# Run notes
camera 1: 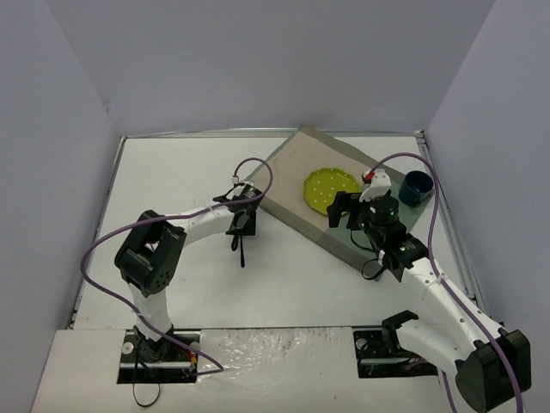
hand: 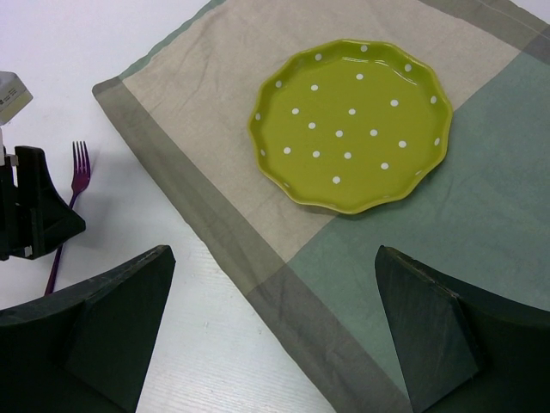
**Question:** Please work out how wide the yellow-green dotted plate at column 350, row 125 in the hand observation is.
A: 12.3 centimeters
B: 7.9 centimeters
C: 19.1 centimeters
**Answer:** C

